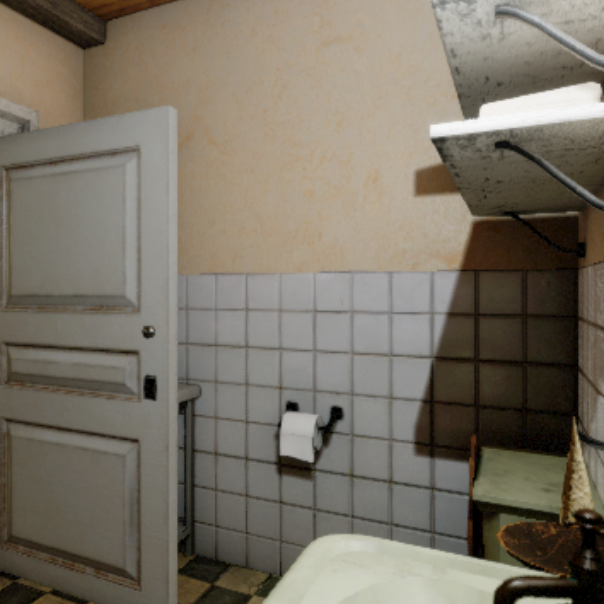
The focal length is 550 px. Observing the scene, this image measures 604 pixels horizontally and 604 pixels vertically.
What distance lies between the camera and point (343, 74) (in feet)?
8.27

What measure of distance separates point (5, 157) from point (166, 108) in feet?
3.04

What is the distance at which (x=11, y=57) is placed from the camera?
253cm

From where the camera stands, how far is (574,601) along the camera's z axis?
0.81 metres

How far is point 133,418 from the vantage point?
7.20 feet

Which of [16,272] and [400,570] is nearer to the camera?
[400,570]

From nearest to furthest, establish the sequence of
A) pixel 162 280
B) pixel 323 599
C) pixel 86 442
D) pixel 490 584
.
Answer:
1. pixel 323 599
2. pixel 490 584
3. pixel 162 280
4. pixel 86 442

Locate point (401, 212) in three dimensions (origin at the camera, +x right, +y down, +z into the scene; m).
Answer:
(0.41, -0.39, 2.45)

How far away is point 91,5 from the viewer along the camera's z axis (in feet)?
9.14

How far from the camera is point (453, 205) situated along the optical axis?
2387 millimetres

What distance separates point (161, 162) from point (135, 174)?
144 millimetres

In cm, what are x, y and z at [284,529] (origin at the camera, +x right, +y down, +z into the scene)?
(-11, 109, 267)

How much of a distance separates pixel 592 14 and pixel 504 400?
1.55 metres

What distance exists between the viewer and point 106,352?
2.26 m

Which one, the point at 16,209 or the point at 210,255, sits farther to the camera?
the point at 210,255

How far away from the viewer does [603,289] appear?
5.35ft

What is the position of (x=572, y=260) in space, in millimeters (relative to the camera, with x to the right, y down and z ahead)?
(1004, -164, 2254)

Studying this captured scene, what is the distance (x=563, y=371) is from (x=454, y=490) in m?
0.65

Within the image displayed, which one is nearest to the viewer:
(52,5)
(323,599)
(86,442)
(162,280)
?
(323,599)

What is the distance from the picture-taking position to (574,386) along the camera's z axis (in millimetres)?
2265

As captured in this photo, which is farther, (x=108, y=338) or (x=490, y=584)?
(x=108, y=338)

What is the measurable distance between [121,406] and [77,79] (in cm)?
197

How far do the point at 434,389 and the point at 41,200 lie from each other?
193cm
